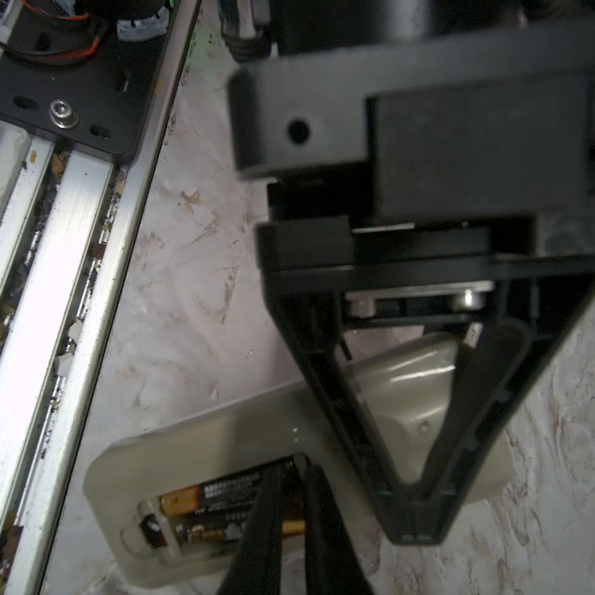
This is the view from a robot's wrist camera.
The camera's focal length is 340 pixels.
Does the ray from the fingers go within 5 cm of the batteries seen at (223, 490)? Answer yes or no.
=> Yes.
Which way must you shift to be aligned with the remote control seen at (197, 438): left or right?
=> Left, that's it.
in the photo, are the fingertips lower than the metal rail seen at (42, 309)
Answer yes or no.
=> Yes.
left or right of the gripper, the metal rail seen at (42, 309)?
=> My answer: left.
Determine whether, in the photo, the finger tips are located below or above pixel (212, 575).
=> In the photo, the finger tips are above pixel (212, 575).
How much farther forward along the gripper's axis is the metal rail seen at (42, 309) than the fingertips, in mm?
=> I'd say 93 mm.
